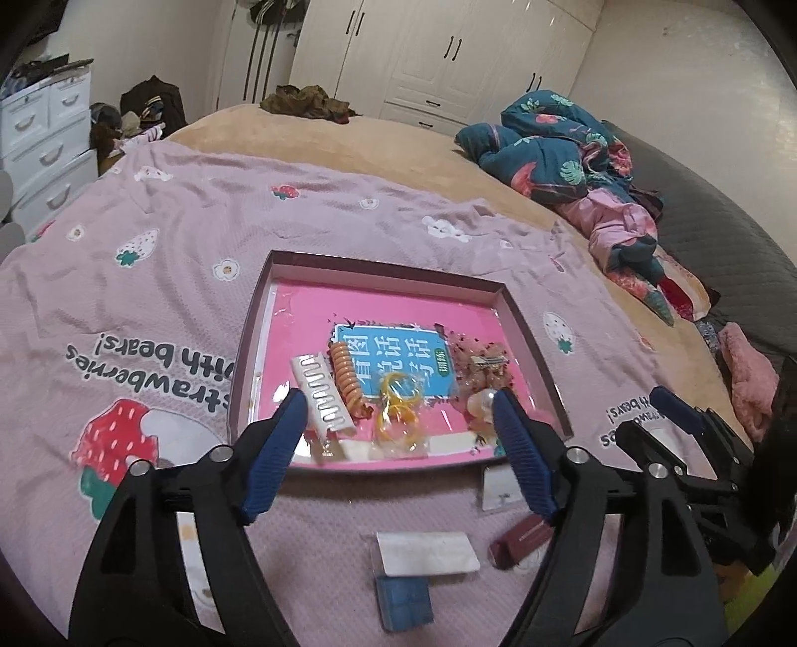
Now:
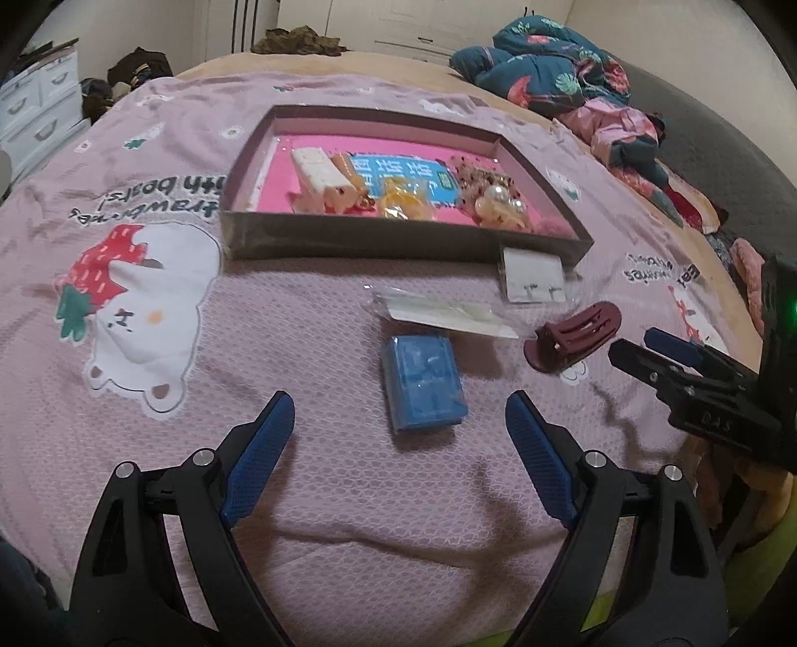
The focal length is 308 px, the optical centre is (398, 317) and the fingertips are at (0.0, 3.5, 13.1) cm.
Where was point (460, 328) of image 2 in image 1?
[434, 573]
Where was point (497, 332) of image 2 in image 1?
[463, 568]
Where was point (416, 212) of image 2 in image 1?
[411, 430]
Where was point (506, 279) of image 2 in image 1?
[483, 494]
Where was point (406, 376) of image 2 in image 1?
[393, 604]
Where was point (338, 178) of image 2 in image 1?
[337, 411]
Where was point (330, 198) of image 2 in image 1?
[331, 436]
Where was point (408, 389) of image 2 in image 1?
[394, 612]
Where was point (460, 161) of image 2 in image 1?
[459, 342]
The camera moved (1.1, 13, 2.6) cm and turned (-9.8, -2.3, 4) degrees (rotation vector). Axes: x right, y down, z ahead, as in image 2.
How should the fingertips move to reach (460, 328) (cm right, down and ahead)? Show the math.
Match in image 1: (434, 573)
Lens distortion: too large to triangulate
Depth ≈ 14.4 cm
Right of the camera = (x − centre x) × depth / focal length = (460 − 398) × 14.4 / 308 = 2.9 cm
Down from the camera = (y − centre y) × depth / focal length = (328 − 317) × 14.4 / 308 = 0.5 cm
From the fingertips = (right, down, depth) − fingertips = (2.9, 0.5, 14.4) − (0.0, 3.5, 13.1) = (2.9, -3.0, 1.3) cm
Would closing now pinch that exact spot? no
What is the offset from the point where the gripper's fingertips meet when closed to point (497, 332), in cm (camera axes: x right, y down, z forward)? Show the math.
Match in image 1: (463, 568)
Lens distortion: too large to triangulate
Depth ≈ 15.0 cm
Right of the camera ≈ 5.1 cm
Down from the camera ≈ 0.8 cm
From the fingertips = (right, down, depth) − fingertips = (5.1, 0.8, 15.0) − (0.0, 3.5, 13.1) = (5.1, -2.7, 1.9) cm
Would closing now pinch that exact spot? no
